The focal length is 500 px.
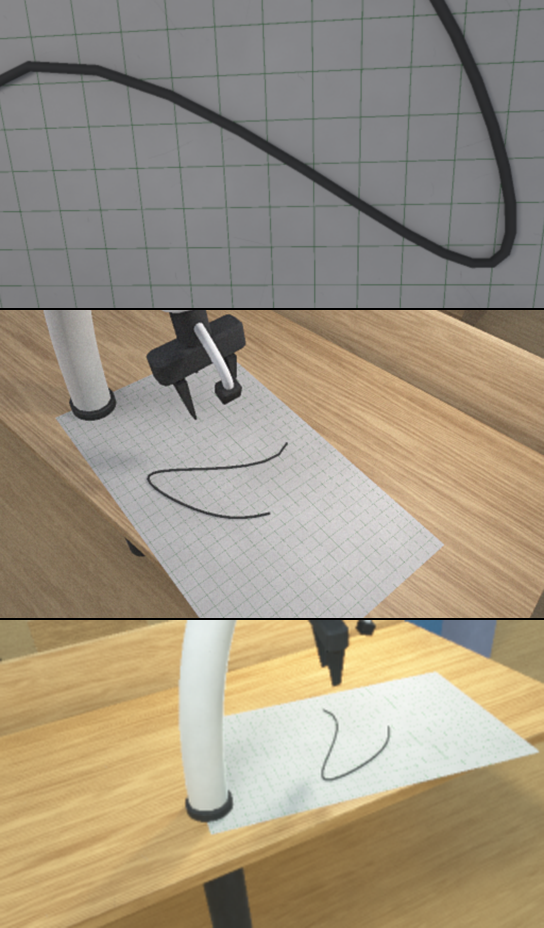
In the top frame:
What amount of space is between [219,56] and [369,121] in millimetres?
78

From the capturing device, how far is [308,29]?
9.27 inches

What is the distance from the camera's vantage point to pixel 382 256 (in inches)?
10.34

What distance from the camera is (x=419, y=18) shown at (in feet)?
0.765

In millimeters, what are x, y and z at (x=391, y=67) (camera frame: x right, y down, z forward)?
(55, -40, 239)

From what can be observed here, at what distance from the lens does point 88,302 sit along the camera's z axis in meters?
0.275

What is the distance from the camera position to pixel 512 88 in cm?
24.0

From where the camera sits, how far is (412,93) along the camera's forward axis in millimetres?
241

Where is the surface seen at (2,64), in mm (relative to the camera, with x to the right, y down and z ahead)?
(-133, -44, 243)

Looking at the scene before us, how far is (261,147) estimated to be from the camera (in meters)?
0.244

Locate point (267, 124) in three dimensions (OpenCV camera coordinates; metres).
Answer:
(-0.003, -0.014, 0.247)

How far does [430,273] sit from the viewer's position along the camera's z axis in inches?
10.40

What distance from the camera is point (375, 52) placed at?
0.778ft

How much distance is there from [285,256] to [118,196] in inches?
3.71
